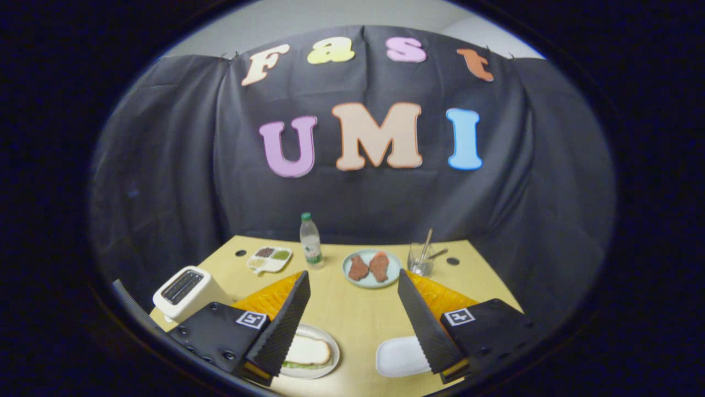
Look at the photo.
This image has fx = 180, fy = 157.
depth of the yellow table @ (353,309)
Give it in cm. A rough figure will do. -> 42
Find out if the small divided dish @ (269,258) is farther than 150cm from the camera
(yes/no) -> no
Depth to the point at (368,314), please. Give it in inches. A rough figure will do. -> 16
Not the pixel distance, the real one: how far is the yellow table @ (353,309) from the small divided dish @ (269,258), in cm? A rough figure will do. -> 40
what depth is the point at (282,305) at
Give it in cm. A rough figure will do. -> 9
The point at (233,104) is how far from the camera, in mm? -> 690
